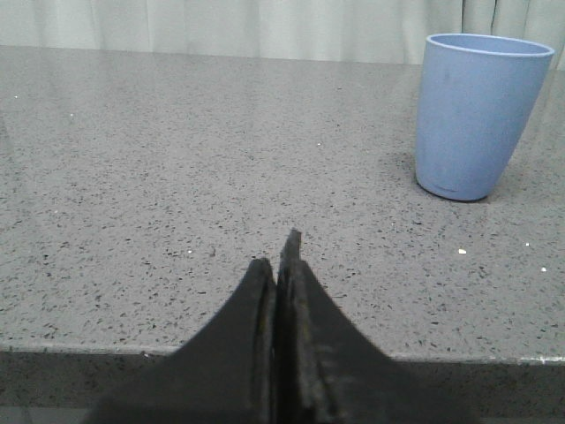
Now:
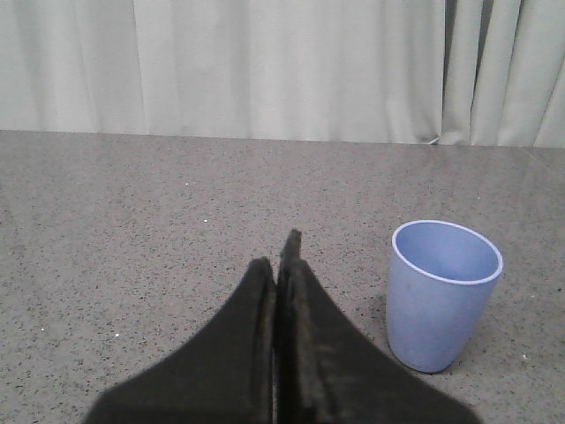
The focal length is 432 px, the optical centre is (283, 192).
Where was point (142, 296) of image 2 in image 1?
[144, 146]
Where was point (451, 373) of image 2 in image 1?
[489, 203]
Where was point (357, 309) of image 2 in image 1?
[380, 161]
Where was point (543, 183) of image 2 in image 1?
out of view
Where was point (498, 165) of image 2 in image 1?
hidden
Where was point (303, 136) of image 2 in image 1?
[314, 56]
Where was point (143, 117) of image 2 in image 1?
[147, 32]
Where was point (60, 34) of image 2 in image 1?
out of view
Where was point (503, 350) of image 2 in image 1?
[546, 189]
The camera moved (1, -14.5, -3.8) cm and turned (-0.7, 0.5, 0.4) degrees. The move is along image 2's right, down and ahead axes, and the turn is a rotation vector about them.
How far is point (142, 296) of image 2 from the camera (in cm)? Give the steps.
In image 1: (144, 146)
Lens distortion: small
Without the rotation = (144, 146) rotated by (0.7, -0.5, -0.4) degrees = (139, 142)
Shift in y = 142 - 296 = -154 px
Pixels from centre = 142 - 192 = -50 px
Depth = (focal length × move down - pixels from centre × move ahead) / shift = (432 × (-14.5) - (-50) × (-3.8)) / (-154) = (-6264 - 190) / (-154) = -6454 / (-154) = 41.9 cm
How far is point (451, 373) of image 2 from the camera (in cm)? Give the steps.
In image 1: (489, 203)
Lens distortion: small
Without the rotation = (489, 203) rotated by (0.7, -0.5, -0.4) degrees = (484, 196)
Shift in y = 196 - 373 = -177 px
Pixels from centre = 196 - 192 = 4 px
Depth = (focal length × move down - pixels from centre × move ahead) / shift = (432 × (-14.5) - 4 × (-3.8)) / (-177) = (-6264 - (-15.2)) / (-177) = -6248.8 / (-177) = 35.3 cm
